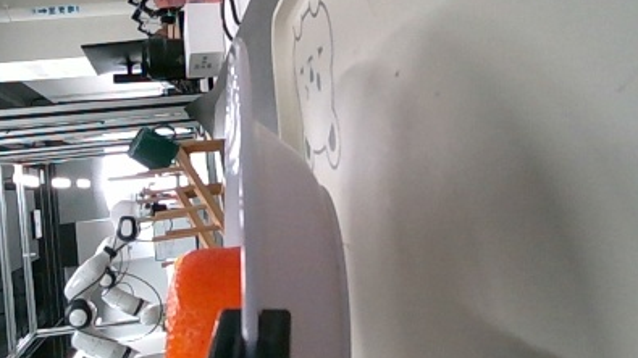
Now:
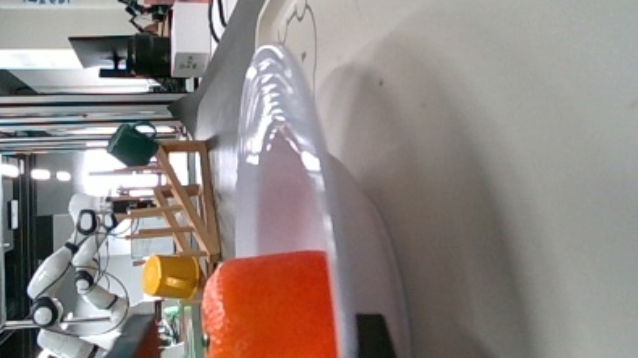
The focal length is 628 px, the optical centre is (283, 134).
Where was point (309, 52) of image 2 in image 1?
[325, 47]
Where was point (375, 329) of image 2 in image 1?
on the gripper
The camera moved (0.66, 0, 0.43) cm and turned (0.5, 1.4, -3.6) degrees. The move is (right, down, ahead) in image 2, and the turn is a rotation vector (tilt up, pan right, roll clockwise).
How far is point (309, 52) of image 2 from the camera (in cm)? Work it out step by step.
In image 1: (325, 47)
Lens distortion: small
With the camera's turn undone = (325, 47) rotated by (-0.5, -1.4, 3.6) degrees = (315, 55)
Shift in x = 315 - 309 = 6 px, too small to triangulate
Estimated depth ~ 32.0 cm
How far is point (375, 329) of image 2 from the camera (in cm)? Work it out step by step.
In image 1: it moves with the camera, so can't triangulate
Estimated depth ~ 14.7 cm
